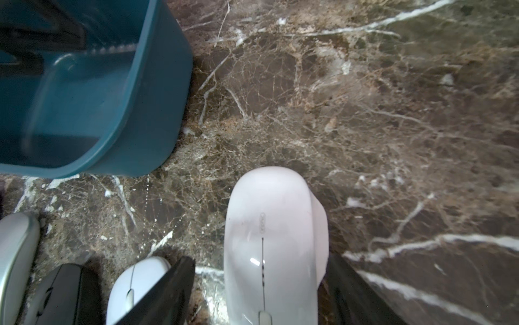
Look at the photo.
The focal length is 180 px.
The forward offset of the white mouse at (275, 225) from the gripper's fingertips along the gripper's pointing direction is 2 centimetres.
